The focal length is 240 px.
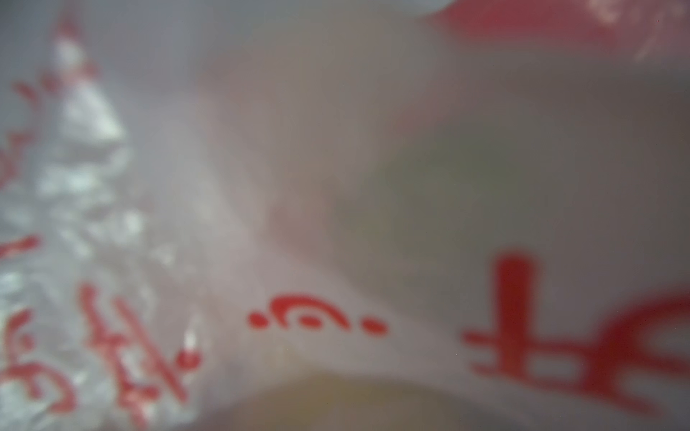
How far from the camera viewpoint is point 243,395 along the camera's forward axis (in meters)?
0.143

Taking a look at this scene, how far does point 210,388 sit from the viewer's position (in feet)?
0.249

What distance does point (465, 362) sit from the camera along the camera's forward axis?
4.89 inches

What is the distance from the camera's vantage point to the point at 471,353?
0.125 meters

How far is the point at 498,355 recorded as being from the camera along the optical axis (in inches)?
4.84

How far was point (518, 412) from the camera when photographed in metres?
0.067
